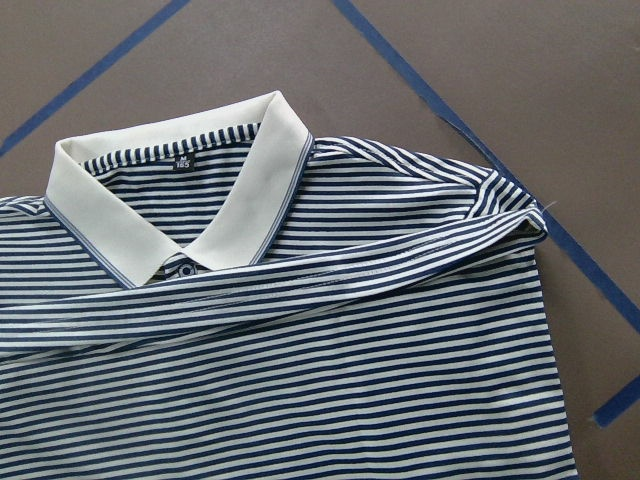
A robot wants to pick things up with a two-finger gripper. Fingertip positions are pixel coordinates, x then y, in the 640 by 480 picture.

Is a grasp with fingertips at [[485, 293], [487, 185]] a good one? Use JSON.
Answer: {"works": true}

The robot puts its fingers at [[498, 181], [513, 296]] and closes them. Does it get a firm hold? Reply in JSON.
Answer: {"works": true}

